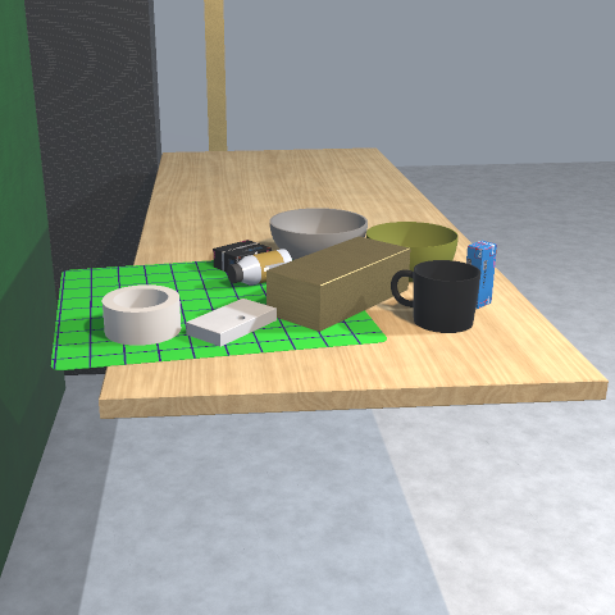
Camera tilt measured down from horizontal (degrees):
22 degrees
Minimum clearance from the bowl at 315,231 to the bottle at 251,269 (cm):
2.4cm
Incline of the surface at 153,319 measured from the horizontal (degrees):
90 degrees
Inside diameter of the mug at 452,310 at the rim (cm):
8.8cm
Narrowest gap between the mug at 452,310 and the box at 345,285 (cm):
3.0cm
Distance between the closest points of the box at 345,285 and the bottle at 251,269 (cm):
6.6cm
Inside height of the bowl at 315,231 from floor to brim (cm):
6.6cm
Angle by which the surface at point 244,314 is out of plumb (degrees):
89 degrees
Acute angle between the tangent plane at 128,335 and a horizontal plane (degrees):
90 degrees
